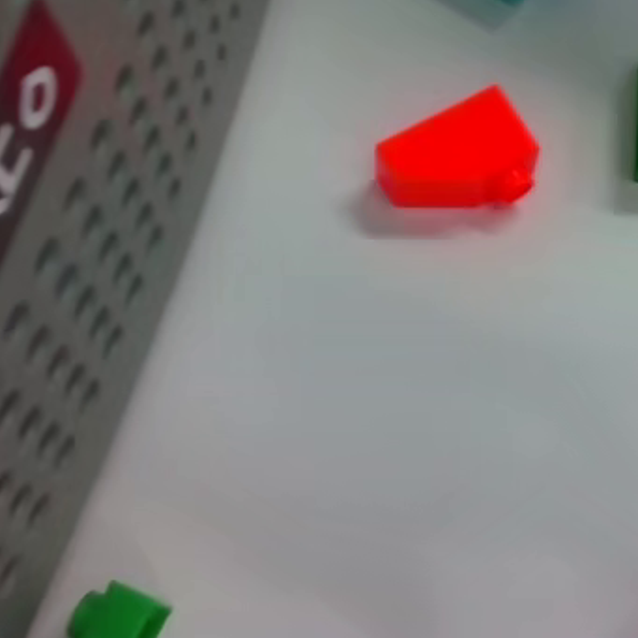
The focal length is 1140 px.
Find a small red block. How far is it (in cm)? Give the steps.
Position in the image: (474, 154)
Endpoints: (392, 199), (528, 131)
Apparent size = √((528 - 392)² + (199 - 131)²) = 152 px
Real size ≈ 3.3 cm
Distance from the camera = focal length · real size / apparent size = 1140 · 3.3 / 152 = 24.8 cm
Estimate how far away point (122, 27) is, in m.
0.17
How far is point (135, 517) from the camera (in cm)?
22.9
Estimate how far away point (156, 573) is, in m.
0.23
